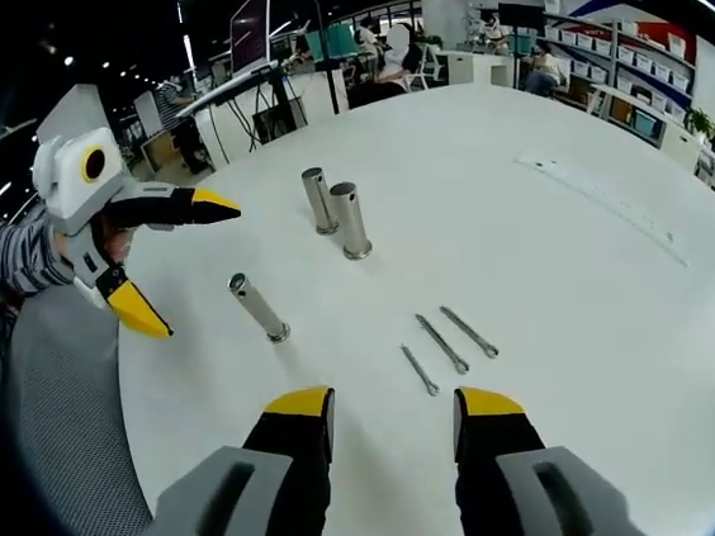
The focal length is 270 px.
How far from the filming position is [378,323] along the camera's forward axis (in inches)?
7.30

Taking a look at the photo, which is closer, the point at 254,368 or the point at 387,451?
the point at 387,451

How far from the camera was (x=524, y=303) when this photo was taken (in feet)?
0.558

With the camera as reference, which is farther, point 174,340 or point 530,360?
point 174,340

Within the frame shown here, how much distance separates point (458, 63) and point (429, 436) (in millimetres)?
3756

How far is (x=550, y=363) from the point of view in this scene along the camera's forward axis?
0.443 feet

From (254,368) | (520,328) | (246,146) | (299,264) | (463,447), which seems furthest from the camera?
(246,146)

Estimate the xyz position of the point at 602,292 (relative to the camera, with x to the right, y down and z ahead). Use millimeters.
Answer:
(204, 20, 155)

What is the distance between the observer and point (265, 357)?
0.182m

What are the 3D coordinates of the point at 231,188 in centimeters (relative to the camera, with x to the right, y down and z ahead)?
(-21.2, -13.3, 40.2)

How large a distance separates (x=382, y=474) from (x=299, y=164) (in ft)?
1.350

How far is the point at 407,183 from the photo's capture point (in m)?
0.302

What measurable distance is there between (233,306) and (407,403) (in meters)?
0.168

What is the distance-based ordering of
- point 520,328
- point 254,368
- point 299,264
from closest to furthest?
point 520,328 → point 254,368 → point 299,264

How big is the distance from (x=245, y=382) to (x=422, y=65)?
109.06 inches

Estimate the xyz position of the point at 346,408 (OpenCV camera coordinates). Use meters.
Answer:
(-0.008, 0.085, 0.148)

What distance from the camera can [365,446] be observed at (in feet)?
0.427

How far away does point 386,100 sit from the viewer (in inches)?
24.33

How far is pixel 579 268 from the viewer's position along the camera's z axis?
176mm

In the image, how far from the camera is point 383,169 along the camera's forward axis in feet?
1.106

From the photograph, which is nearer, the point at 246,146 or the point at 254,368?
the point at 254,368

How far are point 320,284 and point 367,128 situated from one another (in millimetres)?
379

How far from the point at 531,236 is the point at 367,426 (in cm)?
21.3
